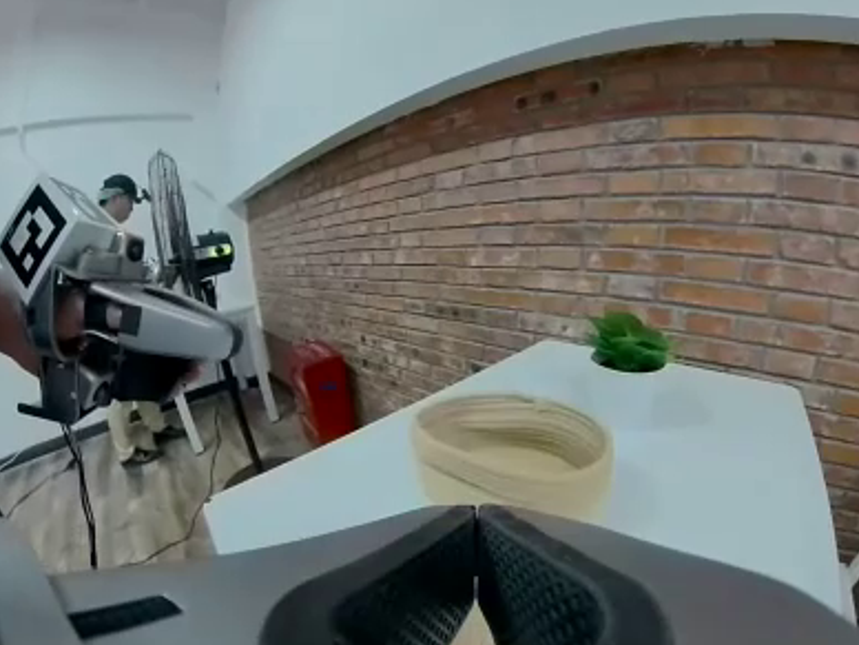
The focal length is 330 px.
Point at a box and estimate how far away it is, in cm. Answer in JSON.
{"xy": [516, 453], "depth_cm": 41.8}
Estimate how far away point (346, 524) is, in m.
0.320
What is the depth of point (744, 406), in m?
0.489
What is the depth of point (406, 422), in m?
0.523
